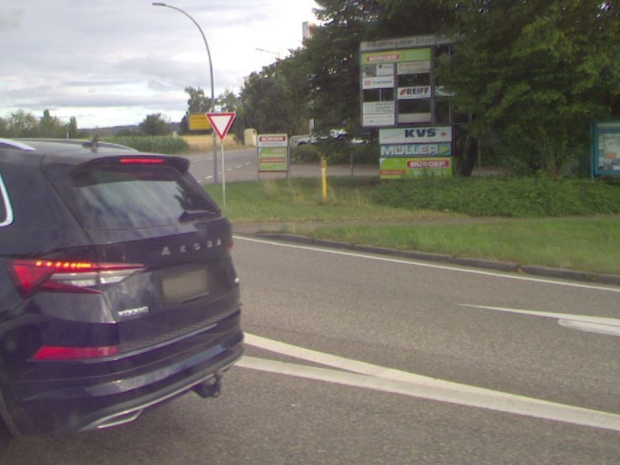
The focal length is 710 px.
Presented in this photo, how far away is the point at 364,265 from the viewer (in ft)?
36.6

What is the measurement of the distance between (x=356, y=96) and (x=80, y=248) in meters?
29.3

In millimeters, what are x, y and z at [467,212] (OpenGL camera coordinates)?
(3960, 546, -19409)

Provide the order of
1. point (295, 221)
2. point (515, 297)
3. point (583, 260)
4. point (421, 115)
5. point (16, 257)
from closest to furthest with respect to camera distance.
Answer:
1. point (16, 257)
2. point (515, 297)
3. point (583, 260)
4. point (295, 221)
5. point (421, 115)

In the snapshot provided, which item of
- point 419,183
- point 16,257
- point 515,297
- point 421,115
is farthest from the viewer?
point 421,115

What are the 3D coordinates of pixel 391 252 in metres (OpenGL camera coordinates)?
(1.27, -0.29, -12.20)

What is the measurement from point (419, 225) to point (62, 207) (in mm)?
13156

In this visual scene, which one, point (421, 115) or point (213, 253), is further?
point (421, 115)

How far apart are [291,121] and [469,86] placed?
114 feet

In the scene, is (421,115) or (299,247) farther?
(421,115)

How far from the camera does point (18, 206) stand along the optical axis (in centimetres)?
306

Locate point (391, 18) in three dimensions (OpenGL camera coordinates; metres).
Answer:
(2.60, 6.69, -23.43)

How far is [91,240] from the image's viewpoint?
306 centimetres

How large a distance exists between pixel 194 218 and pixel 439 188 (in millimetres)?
18352

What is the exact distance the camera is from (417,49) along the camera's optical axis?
3086cm

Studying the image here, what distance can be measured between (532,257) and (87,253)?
930 cm

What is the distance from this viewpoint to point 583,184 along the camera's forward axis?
20.7m

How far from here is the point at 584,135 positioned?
21785mm

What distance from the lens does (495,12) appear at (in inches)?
852

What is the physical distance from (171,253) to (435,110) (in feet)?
77.2

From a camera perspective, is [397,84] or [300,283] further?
[397,84]

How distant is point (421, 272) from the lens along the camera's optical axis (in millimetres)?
10556

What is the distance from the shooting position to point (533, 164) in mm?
22739
